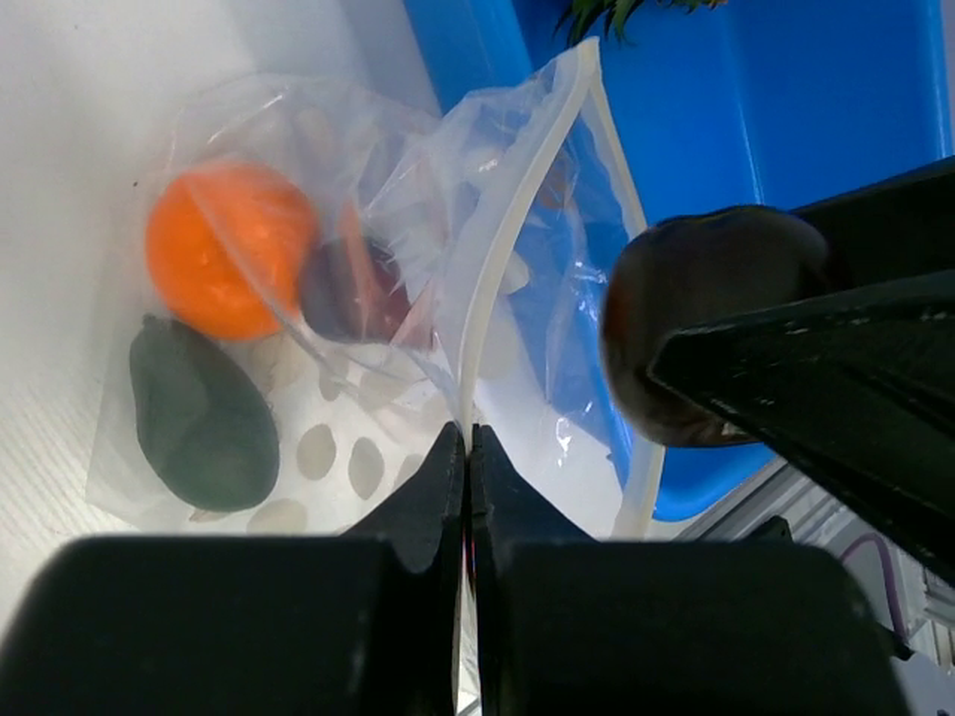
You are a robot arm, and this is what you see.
Prompt: I'm curious how wide the dark green avocado is. (in m) A rough figure will do. Reply in plain English.
Response: My estimate is 0.07 m.

Prompt: how far away is the blue bin from the camera in this shot
(in m) A rough figure will do. Reply in plain English.
Response: It's roughly 0.43 m from the lens.

Prompt: Camera distance of the dark green avocado in m? A rough figure will do. Reply in plain English.
Response: It's about 0.30 m away.

Prompt: how long the dark green avocado is in m? A rough figure will do. Reply in plain English.
Response: Approximately 0.11 m.

